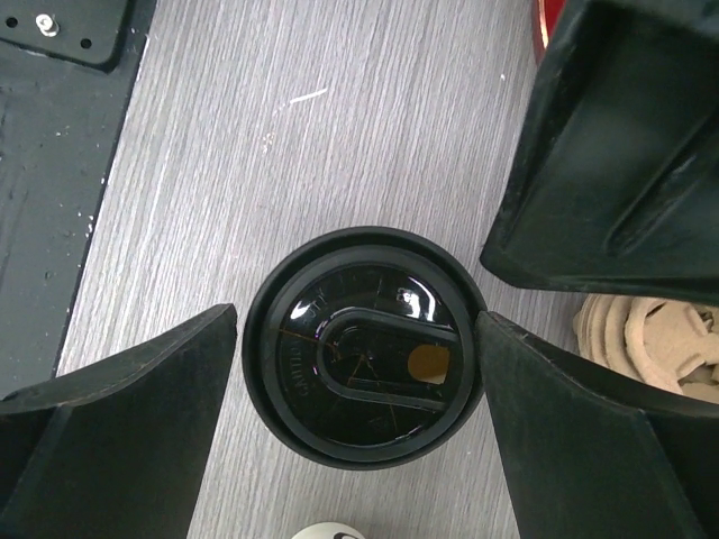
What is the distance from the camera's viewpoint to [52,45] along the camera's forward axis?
0.816 ft

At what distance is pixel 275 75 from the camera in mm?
268

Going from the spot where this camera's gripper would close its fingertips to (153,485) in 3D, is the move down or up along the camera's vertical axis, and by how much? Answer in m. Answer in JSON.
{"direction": "down", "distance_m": 0.028}

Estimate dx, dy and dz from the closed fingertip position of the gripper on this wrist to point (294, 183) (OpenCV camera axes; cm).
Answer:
(-3.8, -7.0, 11.9)

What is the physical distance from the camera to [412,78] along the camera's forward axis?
0.28 metres

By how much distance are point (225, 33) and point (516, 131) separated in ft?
0.63

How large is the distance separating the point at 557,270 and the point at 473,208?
186 mm

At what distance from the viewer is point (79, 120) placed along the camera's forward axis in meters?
0.26

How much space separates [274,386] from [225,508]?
0.536ft

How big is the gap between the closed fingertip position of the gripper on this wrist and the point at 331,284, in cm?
1.5

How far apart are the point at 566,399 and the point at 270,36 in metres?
0.27

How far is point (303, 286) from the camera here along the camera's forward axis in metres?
0.15

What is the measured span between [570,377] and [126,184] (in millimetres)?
259

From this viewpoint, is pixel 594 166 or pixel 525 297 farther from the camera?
pixel 525 297

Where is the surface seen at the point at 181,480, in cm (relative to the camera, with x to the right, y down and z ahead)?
(-4.4, 5.1, 10.6)

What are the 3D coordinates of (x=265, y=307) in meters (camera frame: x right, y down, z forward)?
(-0.032, 0.013, 0.149)

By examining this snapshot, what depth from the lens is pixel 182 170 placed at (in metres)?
0.26

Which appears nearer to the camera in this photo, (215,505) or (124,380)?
(124,380)

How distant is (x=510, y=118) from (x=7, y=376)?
0.34 metres

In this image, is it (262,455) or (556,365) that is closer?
(556,365)

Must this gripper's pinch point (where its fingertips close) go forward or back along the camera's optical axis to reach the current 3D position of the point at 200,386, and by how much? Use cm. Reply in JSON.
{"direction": "back", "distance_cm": 3.1}

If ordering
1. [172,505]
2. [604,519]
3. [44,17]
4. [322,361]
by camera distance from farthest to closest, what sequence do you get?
1. [44,17]
2. [322,361]
3. [172,505]
4. [604,519]

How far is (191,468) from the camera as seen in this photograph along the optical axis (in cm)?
11.3

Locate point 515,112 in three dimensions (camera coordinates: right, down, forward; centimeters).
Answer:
(10.0, -10.1, 28.3)

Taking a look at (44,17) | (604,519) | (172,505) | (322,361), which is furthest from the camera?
(44,17)

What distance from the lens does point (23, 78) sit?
0.25m

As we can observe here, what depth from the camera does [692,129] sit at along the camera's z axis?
6.4 cm
